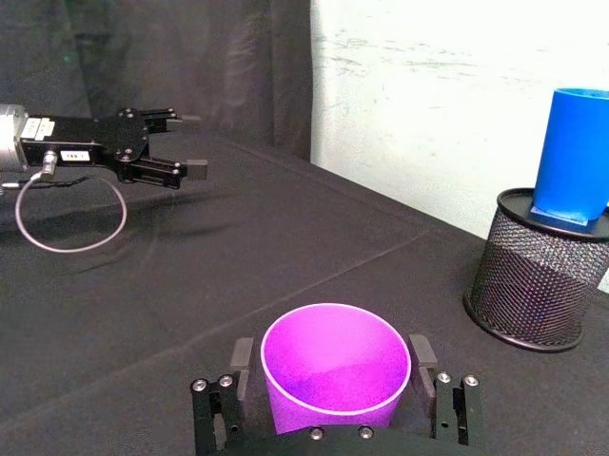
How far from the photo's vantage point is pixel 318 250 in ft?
1.300

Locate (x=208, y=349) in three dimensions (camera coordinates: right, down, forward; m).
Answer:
(-0.068, 0.086, 0.267)

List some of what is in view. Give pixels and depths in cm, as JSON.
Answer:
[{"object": "purple cup", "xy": [335, 366], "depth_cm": 17.4}]

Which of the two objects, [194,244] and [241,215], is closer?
[194,244]

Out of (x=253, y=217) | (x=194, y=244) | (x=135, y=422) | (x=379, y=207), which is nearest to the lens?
(x=135, y=422)

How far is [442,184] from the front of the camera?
0.768m

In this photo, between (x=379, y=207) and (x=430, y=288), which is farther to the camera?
(x=379, y=207)

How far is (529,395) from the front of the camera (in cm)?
24.0

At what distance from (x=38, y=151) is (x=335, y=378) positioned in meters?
0.306

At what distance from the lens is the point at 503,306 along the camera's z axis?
28.0 centimetres

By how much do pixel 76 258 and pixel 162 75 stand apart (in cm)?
53.0

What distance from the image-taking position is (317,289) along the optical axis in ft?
1.101

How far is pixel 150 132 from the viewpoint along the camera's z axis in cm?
38.6

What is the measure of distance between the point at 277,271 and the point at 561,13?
21.79 inches

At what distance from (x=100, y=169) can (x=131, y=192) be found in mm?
117

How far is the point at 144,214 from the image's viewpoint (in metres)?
0.455

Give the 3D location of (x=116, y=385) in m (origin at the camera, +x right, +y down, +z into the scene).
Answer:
(-0.119, 0.100, 0.236)

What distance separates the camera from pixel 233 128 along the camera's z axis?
875 millimetres
